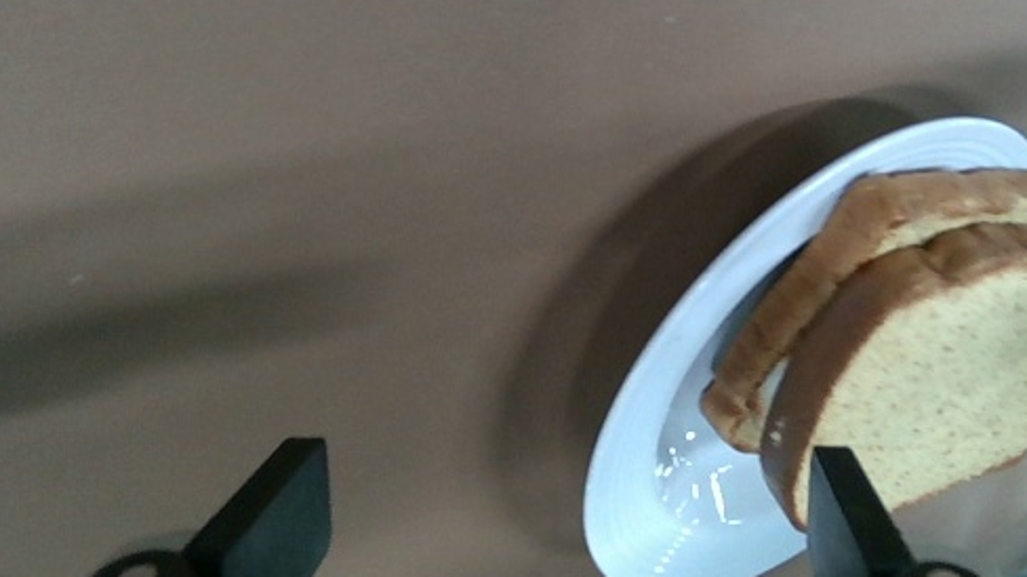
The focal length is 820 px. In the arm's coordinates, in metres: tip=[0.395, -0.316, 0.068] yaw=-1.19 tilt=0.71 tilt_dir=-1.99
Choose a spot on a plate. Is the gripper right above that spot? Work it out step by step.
Plate: at (682, 519)
Going straight down, the gripper lands at: (431, 278)
Error right in the picture ≈ 0.073 m
Error up in the picture ≈ -0.136 m
Picture right, in the arm's axes = (cos(yaw), sin(yaw)) = (cos(-1.19), sin(-1.19)) = (0.372, -0.928)
Picture up, in the arm's axes = (-sin(yaw), cos(yaw)) = (0.928, 0.372)
Move = error right × picture right + error up × picture up = 0.073 × (0.372, -0.928) + (-0.136) × (0.928, 0.372) = (-0.099, -0.118) m
New position = tip + move = (0.395, -0.316) + (-0.099, -0.118) = (0.296, -0.434) m
Length of the move = √((-0.099)² + (-0.118)²) = 0.154 m
Lined up (within 0.02 m)? 0.154 ≥ 0.02, so no
